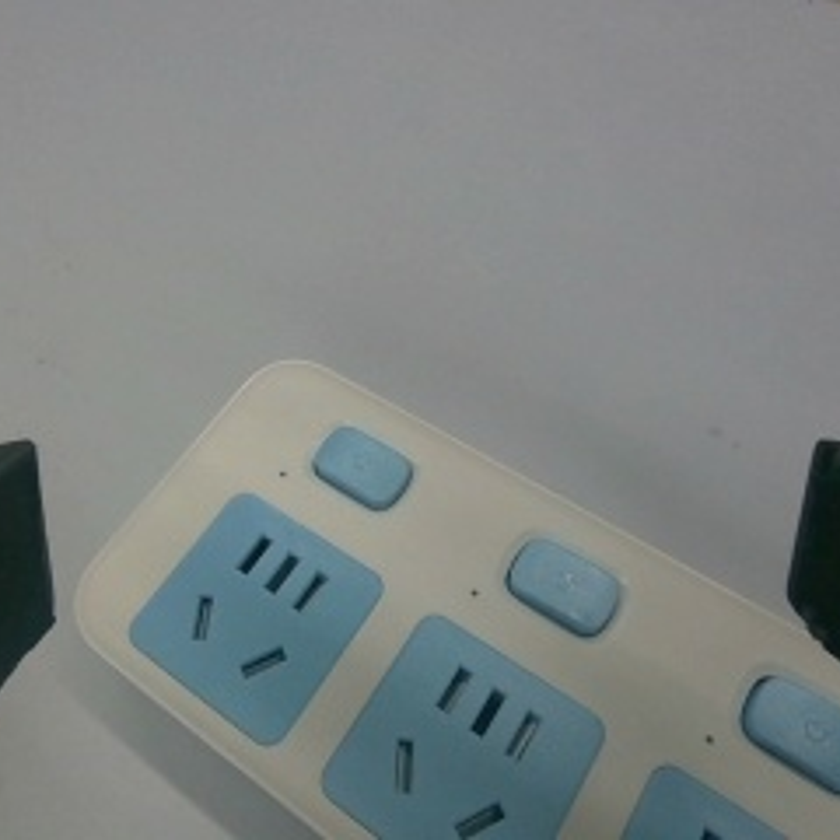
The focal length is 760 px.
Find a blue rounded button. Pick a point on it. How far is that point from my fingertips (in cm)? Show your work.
Where the fingertips would meet: pixel (408, 463), depth ≈ 11.2 cm
Blue rounded button: pixel (362, 467), depth ≈ 14.3 cm
Forward = object depth − fingertip depth = 14.3 − 11.2 = 3.1 cm
Right of the fingertips ≈ -0.6 cm
Down from the fingertips ≈ 0.2 cm
Straight-line distance = √(forward² + right² + down²) = √(3.1² + (-0.6)² + 0.2²) = 3.2 cm
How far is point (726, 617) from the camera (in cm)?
12.6
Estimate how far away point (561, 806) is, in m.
0.114
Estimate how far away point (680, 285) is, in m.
0.195
